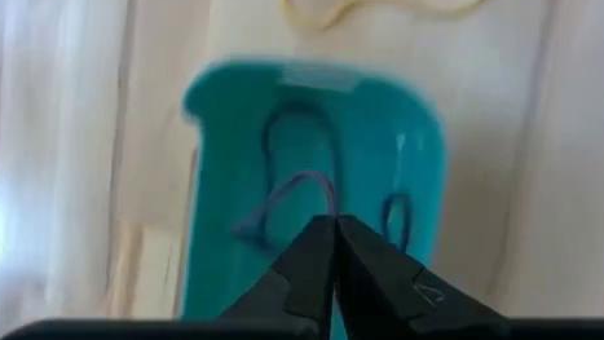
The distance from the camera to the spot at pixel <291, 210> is 22.1 cm.
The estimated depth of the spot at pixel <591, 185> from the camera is 19.3 cm.
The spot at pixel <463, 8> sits 19.4 cm from the camera.
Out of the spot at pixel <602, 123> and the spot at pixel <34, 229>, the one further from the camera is the spot at pixel <34, 229>.
